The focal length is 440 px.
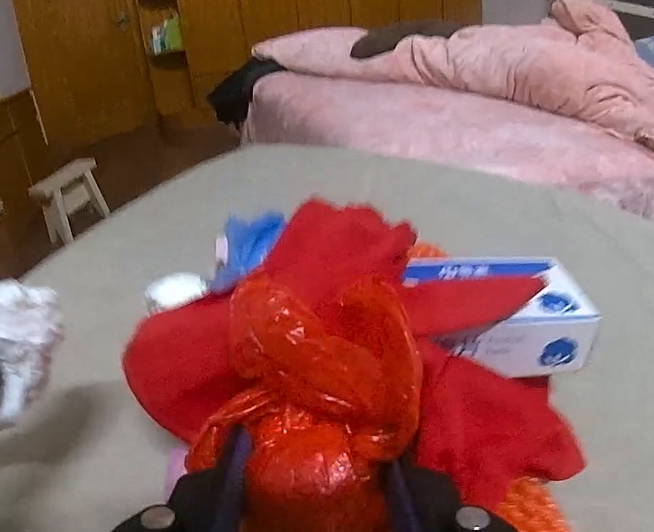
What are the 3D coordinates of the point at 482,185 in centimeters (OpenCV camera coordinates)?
(14.9, -8.1, 39.9)

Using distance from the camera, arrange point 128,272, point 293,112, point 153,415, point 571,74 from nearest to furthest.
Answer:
point 153,415 < point 128,272 < point 571,74 < point 293,112

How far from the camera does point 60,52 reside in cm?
271.2

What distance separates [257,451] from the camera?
0.340 feet

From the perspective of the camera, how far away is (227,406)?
114mm

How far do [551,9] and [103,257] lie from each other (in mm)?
1629

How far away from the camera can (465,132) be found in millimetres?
726

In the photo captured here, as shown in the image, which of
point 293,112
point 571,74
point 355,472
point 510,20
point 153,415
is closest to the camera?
point 355,472

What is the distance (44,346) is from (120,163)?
2775mm

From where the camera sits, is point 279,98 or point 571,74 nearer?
point 571,74

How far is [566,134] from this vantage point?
0.743 m

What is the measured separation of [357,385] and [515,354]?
96mm

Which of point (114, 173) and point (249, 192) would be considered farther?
point (114, 173)

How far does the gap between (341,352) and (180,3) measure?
3.099 meters

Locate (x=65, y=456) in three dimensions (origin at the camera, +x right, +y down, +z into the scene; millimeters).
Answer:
(-133, 91, 175)

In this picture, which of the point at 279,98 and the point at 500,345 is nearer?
the point at 500,345

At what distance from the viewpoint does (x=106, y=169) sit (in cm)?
246.0

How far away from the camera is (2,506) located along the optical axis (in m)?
0.146

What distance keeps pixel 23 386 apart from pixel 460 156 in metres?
0.624

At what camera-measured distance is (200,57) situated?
8.772 ft

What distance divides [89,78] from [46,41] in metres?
0.539

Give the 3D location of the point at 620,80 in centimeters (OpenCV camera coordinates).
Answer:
(69.2, -47.2, 79.9)

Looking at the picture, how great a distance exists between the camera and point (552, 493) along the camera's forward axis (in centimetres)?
14.5
